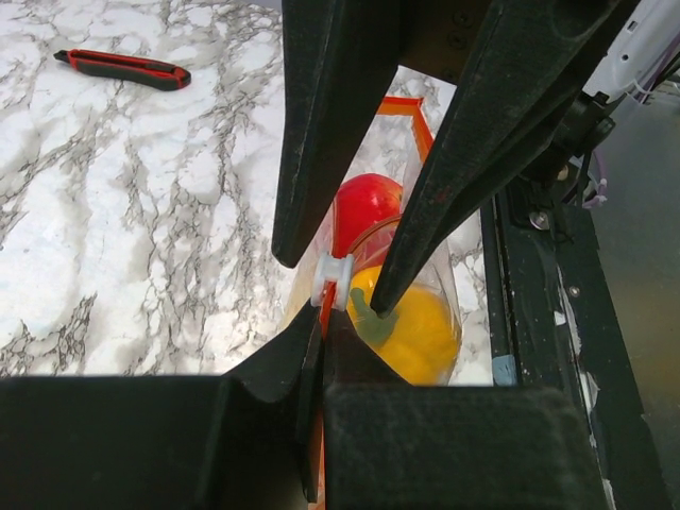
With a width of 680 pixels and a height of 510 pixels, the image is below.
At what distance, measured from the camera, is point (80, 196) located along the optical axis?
423 millimetres

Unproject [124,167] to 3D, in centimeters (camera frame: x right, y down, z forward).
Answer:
(-23.9, -10.2, 45.3)

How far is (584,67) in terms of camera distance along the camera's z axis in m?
0.10

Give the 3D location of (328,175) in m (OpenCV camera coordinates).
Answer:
(-0.004, -0.023, 0.114)

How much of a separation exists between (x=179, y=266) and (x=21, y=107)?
287mm

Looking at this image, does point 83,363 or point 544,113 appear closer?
point 544,113

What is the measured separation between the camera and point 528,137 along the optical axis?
122 millimetres

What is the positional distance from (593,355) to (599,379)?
0.03 metres

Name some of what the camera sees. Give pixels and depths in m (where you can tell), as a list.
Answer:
- white slider (338, 273): 0.116 m
- yellow fruit (425, 329): 0.213 m
- tomato (367, 202)

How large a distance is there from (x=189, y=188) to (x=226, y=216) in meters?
0.06

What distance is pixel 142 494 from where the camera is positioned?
2.9cm

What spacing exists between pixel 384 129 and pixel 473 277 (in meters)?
0.24

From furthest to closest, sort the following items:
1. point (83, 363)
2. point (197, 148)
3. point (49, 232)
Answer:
1. point (197, 148)
2. point (49, 232)
3. point (83, 363)

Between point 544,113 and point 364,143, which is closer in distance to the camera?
point 544,113

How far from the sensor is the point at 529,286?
1.518ft

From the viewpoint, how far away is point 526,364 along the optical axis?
16.17 inches

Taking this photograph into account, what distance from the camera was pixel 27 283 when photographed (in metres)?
0.36

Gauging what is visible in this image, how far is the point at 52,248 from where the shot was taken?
0.39 metres
